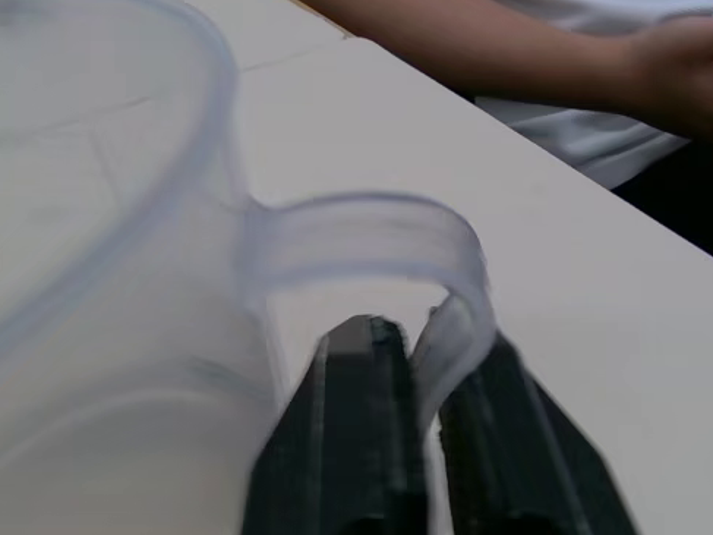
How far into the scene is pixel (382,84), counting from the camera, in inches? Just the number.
11.5
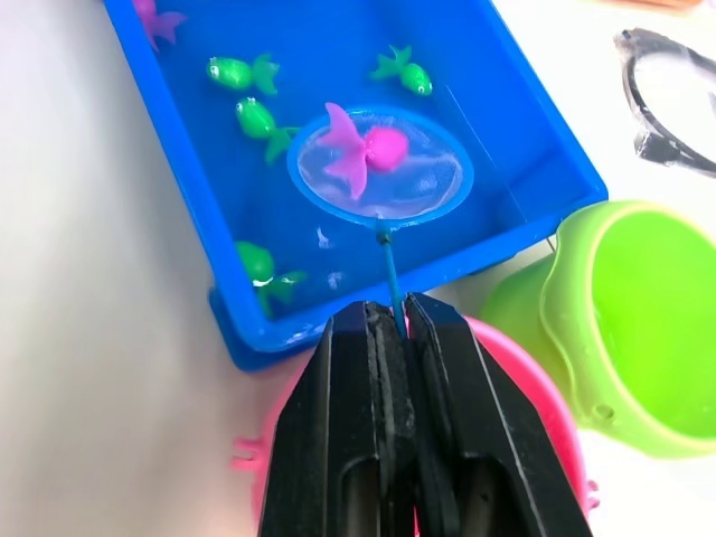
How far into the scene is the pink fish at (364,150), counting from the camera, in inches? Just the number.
7.5
